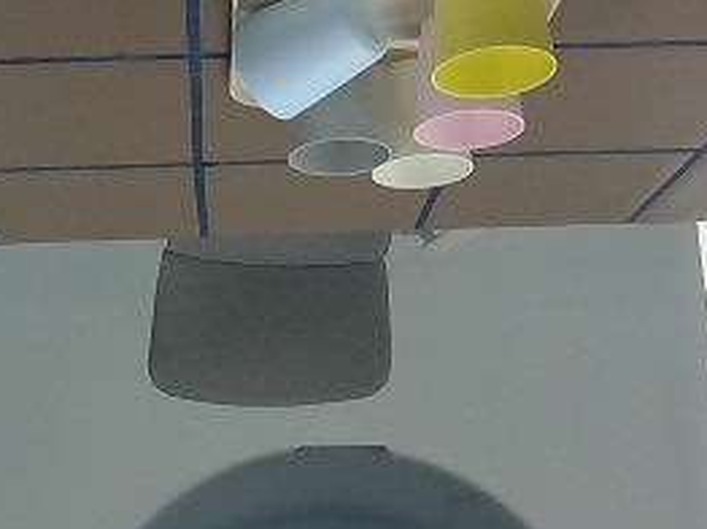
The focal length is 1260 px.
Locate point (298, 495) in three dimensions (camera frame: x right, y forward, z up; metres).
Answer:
(-0.006, 0.139, -0.026)

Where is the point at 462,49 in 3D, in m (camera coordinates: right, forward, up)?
(0.065, 0.771, 0.130)

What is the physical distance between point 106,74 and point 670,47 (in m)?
0.43

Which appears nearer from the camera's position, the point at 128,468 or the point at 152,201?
the point at 152,201

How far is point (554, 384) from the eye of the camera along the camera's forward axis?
249.2cm

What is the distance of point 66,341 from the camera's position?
245.1 cm

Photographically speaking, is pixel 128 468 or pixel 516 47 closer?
pixel 516 47

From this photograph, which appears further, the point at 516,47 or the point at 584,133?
the point at 584,133

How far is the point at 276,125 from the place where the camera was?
108.1 cm

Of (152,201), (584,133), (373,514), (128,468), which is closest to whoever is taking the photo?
(373,514)

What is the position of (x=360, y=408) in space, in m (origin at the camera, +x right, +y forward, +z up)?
(0.012, 2.453, -0.282)

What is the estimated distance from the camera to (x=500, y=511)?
14.2cm

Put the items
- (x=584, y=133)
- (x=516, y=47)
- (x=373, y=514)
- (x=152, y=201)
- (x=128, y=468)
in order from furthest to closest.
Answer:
(x=128, y=468)
(x=152, y=201)
(x=584, y=133)
(x=516, y=47)
(x=373, y=514)

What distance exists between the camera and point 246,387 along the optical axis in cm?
204.2

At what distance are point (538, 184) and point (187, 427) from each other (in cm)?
130.8

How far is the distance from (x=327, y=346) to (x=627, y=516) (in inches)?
29.31

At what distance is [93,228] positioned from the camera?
1.33 metres

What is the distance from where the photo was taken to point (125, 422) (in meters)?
2.42

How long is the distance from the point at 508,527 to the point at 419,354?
235.1cm

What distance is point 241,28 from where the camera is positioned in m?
0.86

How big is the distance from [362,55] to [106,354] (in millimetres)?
1727

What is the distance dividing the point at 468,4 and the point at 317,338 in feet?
4.45

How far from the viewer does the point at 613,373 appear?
98.69 inches
